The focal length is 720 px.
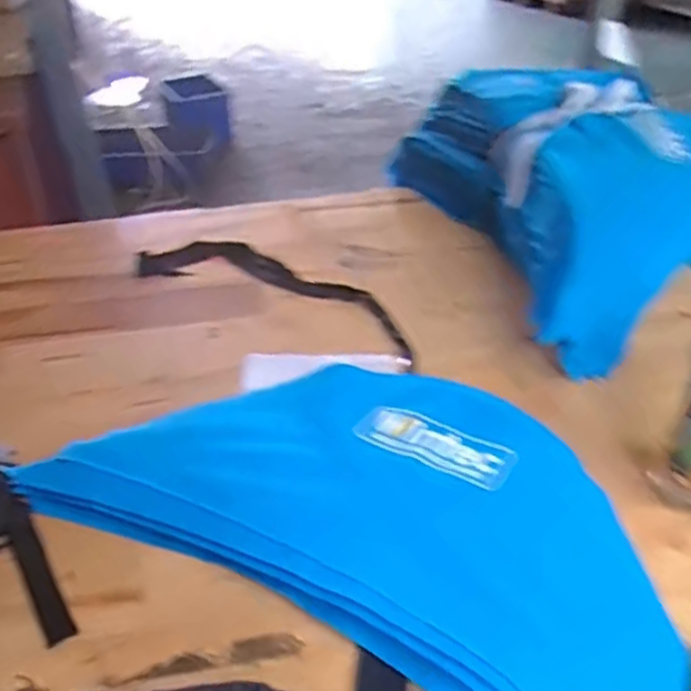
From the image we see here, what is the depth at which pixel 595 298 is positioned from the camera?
0.668 meters

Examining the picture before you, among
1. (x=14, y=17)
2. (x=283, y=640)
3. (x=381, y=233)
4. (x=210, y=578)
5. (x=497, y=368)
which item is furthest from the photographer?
(x=14, y=17)

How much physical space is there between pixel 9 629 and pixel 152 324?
42.2 centimetres

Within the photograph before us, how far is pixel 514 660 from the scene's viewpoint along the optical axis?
504mm

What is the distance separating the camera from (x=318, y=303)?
85.9 cm

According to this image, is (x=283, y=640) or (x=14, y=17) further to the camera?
(x=14, y=17)

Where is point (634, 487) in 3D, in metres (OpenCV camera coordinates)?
(0.246, 0.122, 0.611)

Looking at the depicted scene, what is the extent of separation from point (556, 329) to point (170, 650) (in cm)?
43.8

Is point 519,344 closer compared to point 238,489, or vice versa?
point 238,489

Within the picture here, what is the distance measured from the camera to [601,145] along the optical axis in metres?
0.816

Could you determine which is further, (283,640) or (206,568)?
(206,568)

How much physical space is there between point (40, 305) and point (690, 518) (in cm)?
77.5

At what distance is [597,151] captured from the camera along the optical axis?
807mm

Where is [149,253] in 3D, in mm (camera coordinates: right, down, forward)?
(-264, -123, 964)

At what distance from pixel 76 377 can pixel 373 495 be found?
0.379 m

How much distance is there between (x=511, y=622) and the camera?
1.686ft

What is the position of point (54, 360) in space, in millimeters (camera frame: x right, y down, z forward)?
(-326, 17, 794)

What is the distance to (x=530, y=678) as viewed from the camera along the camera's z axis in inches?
19.57

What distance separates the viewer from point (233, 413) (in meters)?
0.639

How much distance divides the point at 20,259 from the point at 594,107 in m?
0.779

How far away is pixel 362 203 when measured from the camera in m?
1.086

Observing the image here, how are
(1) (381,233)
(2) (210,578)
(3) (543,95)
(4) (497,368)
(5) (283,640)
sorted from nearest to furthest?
1. (5) (283,640)
2. (2) (210,578)
3. (4) (497,368)
4. (3) (543,95)
5. (1) (381,233)

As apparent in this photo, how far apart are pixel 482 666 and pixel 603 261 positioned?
37.6 centimetres
